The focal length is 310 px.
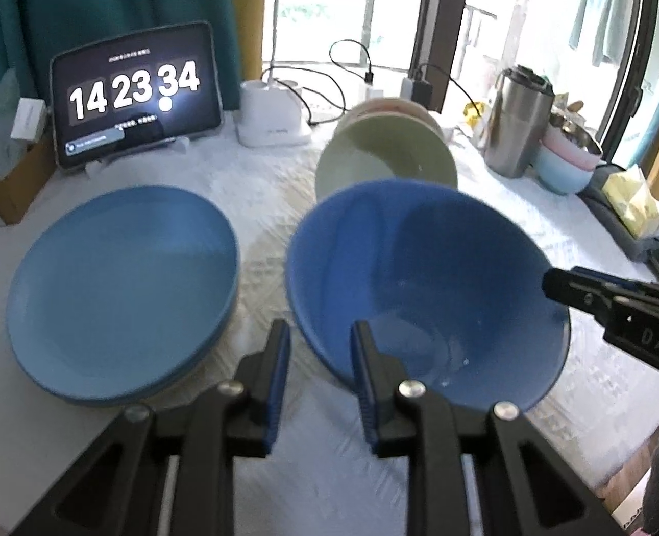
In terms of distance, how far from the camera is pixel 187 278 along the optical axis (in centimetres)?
22.2

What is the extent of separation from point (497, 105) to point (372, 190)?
1.066ft

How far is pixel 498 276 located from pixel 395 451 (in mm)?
168

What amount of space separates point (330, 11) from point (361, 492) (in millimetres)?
2136

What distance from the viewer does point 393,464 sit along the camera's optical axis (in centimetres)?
16.1

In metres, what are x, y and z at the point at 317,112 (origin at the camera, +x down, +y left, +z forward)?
(-0.257, 0.019, 0.473)

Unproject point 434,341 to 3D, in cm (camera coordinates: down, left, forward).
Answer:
(4.9, -6.9, 19.4)

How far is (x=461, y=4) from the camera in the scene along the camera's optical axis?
40.8 centimetres

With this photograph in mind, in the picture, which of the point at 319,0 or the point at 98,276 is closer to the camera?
the point at 98,276

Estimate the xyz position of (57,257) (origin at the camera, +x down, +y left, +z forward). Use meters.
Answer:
(-0.005, 0.233, 0.194)

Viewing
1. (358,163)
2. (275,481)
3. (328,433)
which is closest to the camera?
(275,481)

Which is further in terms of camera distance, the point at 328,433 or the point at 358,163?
the point at 358,163

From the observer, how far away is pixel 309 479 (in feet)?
0.494

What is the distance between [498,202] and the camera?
36.3cm

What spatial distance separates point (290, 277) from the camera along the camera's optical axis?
0.454 feet

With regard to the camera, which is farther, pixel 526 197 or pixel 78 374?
pixel 526 197

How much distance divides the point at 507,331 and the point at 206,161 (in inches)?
14.29

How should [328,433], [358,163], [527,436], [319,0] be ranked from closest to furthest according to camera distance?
[527,436] → [328,433] → [358,163] → [319,0]

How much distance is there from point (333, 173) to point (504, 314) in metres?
0.180

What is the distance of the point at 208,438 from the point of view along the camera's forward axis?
60 mm

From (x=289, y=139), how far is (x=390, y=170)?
0.173 m

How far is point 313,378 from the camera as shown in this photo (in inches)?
7.68

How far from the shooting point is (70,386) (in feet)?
0.435
